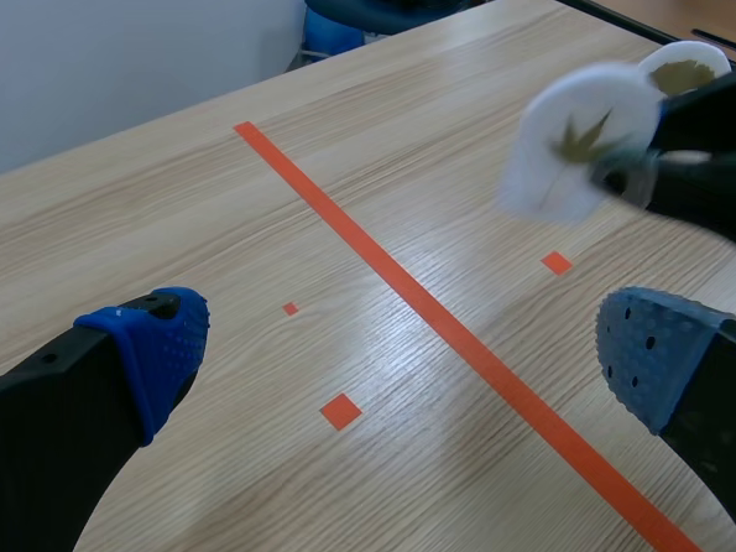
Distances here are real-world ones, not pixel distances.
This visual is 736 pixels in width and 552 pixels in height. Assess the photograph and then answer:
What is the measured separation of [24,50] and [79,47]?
0.116 metres

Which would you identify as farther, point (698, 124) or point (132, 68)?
point (132, 68)

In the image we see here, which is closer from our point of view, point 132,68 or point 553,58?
point 553,58

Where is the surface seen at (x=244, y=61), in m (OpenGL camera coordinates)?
(-0.381, 0.662, -1.508)

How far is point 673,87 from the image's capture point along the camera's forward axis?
457 mm

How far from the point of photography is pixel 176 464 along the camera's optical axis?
28.5cm

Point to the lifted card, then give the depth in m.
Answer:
(578, 136), 0.211 m

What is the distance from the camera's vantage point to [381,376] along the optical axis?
0.327 meters

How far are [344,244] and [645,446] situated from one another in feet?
0.839

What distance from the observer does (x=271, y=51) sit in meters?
1.602

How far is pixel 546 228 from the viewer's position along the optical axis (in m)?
0.421

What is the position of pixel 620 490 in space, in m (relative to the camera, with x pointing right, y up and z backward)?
(0.149, -0.127, -0.282)

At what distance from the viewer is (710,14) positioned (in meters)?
0.714

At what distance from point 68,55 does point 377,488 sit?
3.808 ft

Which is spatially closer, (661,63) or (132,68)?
(661,63)

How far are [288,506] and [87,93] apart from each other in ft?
3.824

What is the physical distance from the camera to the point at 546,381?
327mm

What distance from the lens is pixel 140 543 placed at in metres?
0.257
